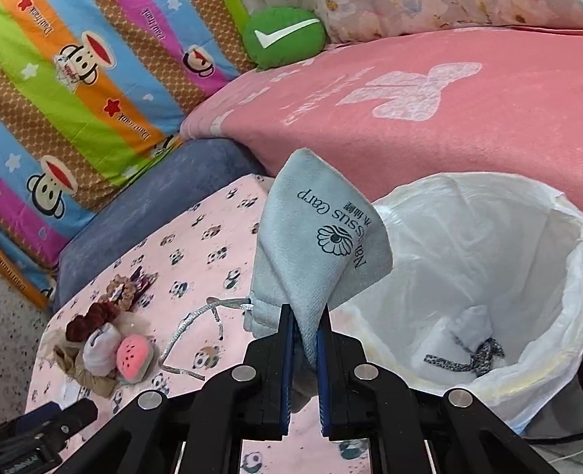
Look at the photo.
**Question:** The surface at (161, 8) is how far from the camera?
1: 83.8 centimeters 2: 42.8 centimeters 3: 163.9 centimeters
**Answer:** 1

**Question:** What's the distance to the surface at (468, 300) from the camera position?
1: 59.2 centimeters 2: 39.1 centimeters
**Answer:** 2

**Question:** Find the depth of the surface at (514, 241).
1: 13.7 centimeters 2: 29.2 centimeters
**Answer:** 2

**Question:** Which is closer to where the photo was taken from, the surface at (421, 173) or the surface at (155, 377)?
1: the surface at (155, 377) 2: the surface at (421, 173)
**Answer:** 1

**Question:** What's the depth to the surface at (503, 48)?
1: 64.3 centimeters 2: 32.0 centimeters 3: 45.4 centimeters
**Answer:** 3

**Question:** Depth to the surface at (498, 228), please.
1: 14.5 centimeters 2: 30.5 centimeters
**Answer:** 2

